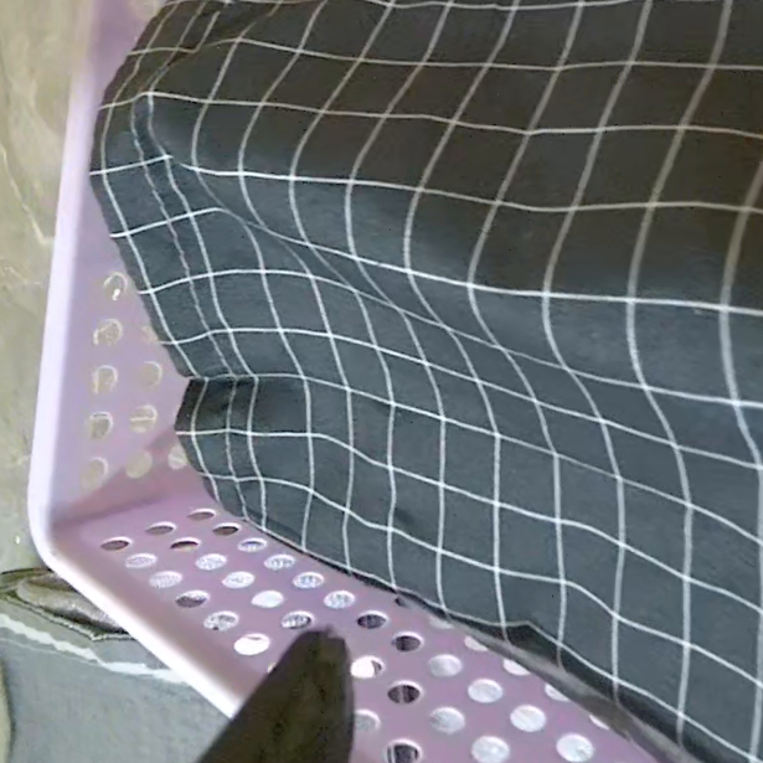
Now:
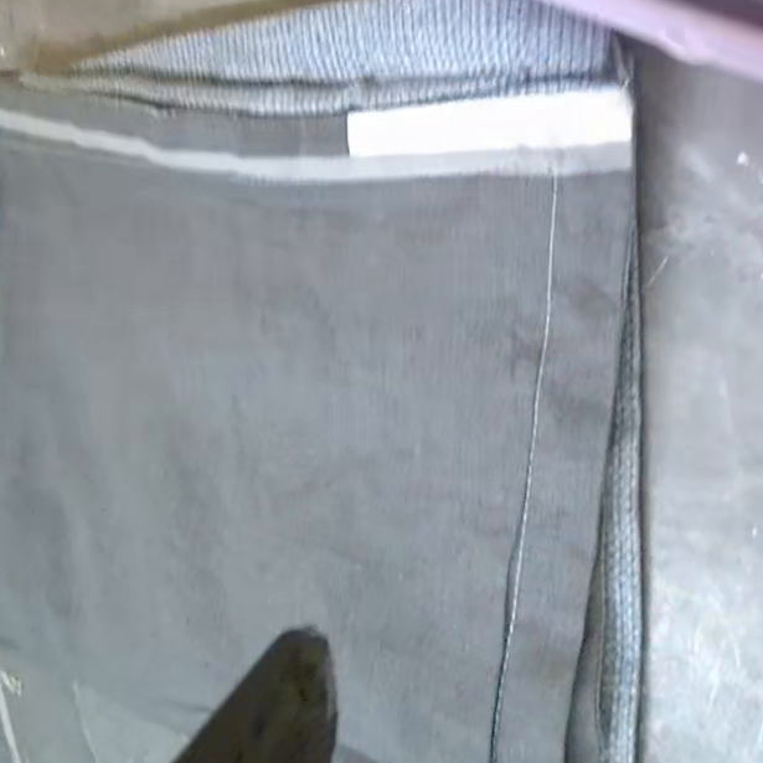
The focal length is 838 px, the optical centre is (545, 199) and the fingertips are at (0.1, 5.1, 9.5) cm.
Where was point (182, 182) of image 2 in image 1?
[123, 678]
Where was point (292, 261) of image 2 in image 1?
[199, 737]
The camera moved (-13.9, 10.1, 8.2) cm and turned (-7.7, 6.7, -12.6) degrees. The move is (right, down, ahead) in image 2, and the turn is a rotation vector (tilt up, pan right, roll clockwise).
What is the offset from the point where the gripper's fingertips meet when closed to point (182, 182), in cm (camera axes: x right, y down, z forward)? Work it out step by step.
Match in image 1: (123, 678)
Lens distortion: small, but non-square pixels can throw off triangulation
Depth: about 26.7 cm
Right of the camera = (x - centre x) * depth / focal length = (182 - 545) * 26.7 / 838 = -11.6 cm
Down from the camera = (y - centre y) * depth / focal length = (182 - 199) * 26.7 / 838 = -0.5 cm
Offset = (right, down, depth) - fingertips = (-11.6, -0.5, 26.7) - (0.1, 5.1, 9.5) = (-11.7, -5.6, 17.2) cm
Is that point where the fingertips would close? no
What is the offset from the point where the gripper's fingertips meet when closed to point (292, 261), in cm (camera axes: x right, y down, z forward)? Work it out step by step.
Match in image 1: (199, 737)
Lens distortion: small
Corrected for the turn = (199, 737) rotated by (7.7, -6.7, 12.6) degrees = (8, 523)
Disparity in x = 8 - 292 = -284 px
Pixels from centre = 8 - 545 = -537 px
Depth = (focal length * move right - pixels from centre * move ahead) / disparity = (838 * (-13.9) - (-537) * 8.2) / (-284) = (-11648.2 - (-4403.4)) / (-284) = -7244.8 / (-284) = 25.5 cm
Right of the camera: about -7.7 cm
Down from the camera: about 1.7 cm
Offset = (right, down, depth) - fingertips = (-7.7, 1.7, 25.5) - (0.1, 5.1, 9.5) = (-7.8, -3.4, 16.0) cm
Is that point where the fingertips would close? no
